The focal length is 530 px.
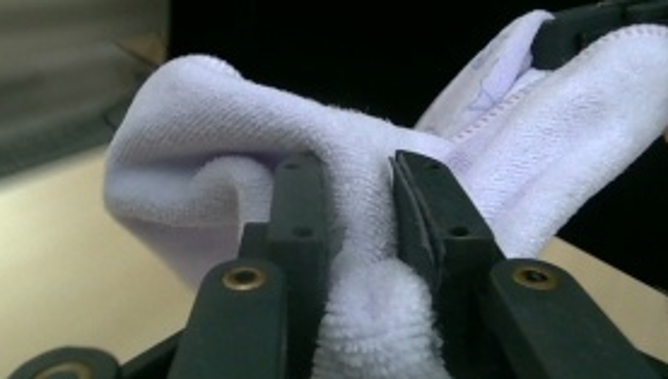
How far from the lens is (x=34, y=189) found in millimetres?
442

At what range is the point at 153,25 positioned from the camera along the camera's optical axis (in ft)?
5.970

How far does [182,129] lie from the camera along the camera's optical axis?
0.407ft

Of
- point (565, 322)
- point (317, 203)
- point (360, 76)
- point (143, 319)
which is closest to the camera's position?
point (565, 322)

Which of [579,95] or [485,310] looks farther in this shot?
[579,95]

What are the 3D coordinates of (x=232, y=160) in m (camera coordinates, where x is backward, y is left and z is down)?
(-0.127, 0.025, -0.007)

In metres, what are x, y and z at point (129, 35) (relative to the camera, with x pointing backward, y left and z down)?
(-1.742, 0.707, -0.533)

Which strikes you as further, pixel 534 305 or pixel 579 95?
pixel 579 95

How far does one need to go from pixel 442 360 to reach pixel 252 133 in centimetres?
6.5

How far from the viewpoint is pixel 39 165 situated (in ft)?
4.851

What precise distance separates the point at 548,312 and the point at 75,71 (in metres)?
2.215

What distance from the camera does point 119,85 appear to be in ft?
6.501

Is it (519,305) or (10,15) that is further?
(10,15)

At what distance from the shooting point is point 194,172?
13.9cm

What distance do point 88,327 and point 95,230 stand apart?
0.098 meters

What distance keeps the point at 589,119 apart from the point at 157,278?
1.103 feet

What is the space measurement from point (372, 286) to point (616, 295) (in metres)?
0.503

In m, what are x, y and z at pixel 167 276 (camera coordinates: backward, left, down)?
(-0.398, 0.128, 0.066)

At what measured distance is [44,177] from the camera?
45.6 cm

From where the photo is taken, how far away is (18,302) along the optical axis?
1.139ft

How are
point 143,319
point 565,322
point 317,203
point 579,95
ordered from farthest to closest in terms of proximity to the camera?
1. point 143,319
2. point 579,95
3. point 317,203
4. point 565,322

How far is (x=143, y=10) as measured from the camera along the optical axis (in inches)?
68.77

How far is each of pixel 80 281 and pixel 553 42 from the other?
0.343m
